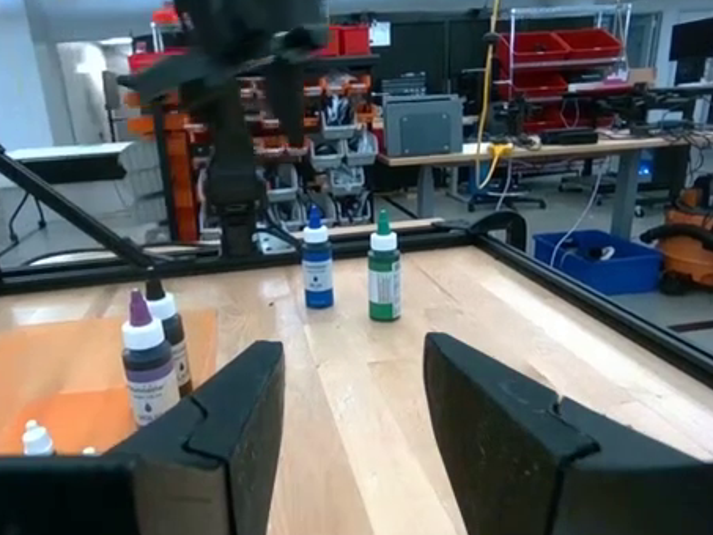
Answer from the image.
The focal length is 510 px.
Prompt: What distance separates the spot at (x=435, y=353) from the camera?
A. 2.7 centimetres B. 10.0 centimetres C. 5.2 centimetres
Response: B

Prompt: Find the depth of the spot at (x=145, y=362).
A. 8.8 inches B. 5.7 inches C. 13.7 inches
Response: C

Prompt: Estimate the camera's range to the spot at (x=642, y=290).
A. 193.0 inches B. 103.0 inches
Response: B

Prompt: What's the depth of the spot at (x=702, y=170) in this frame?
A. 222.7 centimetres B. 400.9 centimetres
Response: B

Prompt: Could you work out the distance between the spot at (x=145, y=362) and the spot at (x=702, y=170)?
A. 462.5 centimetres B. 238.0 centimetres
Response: A

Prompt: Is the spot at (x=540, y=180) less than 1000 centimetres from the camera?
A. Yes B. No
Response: A

